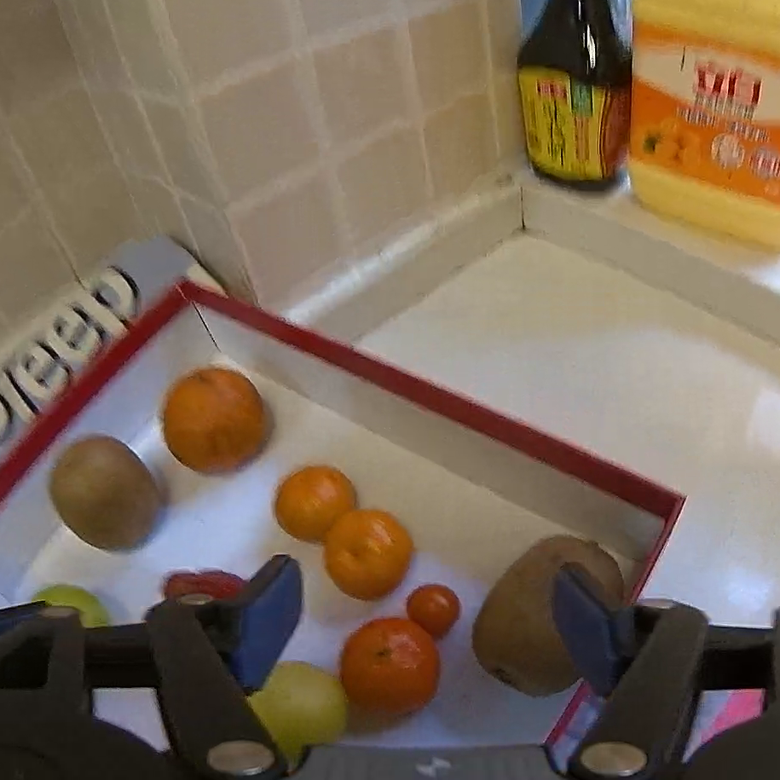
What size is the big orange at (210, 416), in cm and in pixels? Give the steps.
True size ≈ 5.7 cm
Edge pixels: (183, 376), (243, 465)
Size in pixels = √((243 − 183)² + (465 − 376)²) = 107 px
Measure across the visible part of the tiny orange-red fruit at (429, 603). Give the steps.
True size ≈ 2.3 cm
Edge pixels: (412, 590), (454, 623)
Size in pixels = √((454 − 412)² + (623 − 590)²) = 53 px
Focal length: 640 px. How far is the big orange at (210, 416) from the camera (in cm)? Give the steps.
Depth = focal length × true size ÷ size in pixels = 640 × 5.7 ÷ 107 = 34.1 cm
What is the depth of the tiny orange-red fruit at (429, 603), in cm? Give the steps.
Depth = focal length × true size ÷ size in pixels = 640 × 2.3 ÷ 53 = 27.8 cm
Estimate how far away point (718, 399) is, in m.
0.38
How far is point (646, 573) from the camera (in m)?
0.22
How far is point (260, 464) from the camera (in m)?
0.34
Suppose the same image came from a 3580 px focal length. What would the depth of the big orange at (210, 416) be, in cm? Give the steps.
Depth = focal length × true size ÷ size in pixels = 3580 × 5.7 ÷ 107 = 190.7 cm
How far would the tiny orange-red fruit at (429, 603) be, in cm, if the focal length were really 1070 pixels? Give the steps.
Depth = focal length × true size ÷ size in pixels = 1070 × 2.3 ÷ 53 = 46.4 cm
